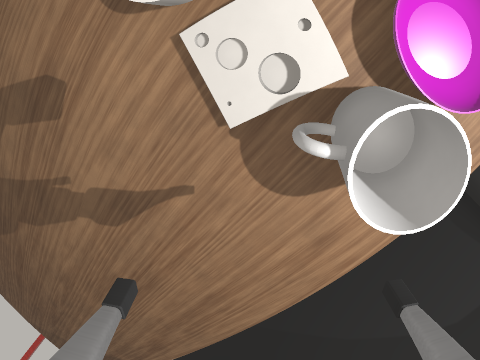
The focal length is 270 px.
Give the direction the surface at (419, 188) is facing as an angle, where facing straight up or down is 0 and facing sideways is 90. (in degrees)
90
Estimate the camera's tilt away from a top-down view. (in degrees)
28
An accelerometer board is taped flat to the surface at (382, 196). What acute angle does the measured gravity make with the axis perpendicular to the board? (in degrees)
90
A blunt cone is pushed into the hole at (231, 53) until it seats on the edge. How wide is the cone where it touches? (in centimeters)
3
